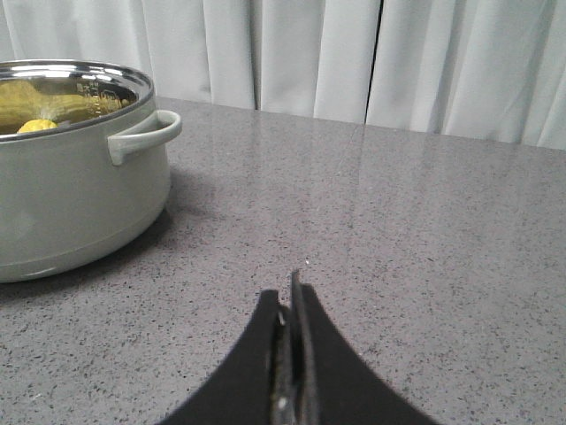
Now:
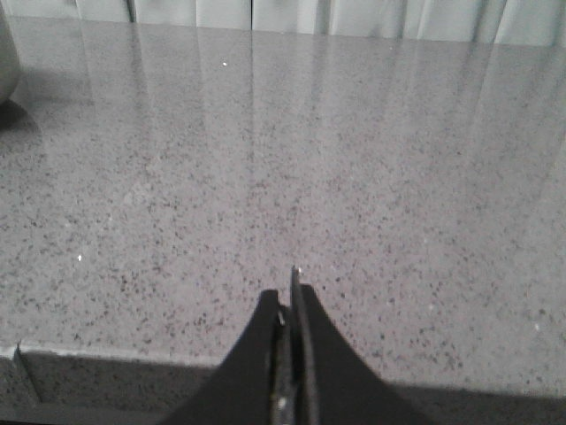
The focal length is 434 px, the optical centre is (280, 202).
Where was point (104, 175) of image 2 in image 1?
[233, 314]
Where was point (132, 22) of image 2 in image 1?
[256, 109]
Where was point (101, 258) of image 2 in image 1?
hidden
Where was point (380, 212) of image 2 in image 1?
[490, 407]
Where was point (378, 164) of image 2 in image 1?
[489, 334]
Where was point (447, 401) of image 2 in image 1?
out of view
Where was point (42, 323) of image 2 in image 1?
out of view
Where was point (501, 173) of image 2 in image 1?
out of view
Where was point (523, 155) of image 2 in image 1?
out of view
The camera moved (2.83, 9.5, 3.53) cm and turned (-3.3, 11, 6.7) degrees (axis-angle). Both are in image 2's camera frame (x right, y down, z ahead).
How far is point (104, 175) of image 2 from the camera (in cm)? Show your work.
Match in image 1: (233, 314)
Lens distortion: small
Corrected for the turn = (233, 314) rotated by (3.3, -11, -6.7) degrees = (160, 301)
Parallax in y = 301 - 175 = 126 px
Pixels from centre = 301 - 202 = 99 px
Depth = (focal length * move down - pixels from centre * move ahead) / parallax = (434 * 9.5 - 99 * 3.53) / 126 = (4123 - 349.47) / 126 = 3773.53 / 126 = 29.9 cm
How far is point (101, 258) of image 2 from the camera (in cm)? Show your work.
Match in image 1: hidden, so can't triangulate
Estimated depth ~ 23.2 cm
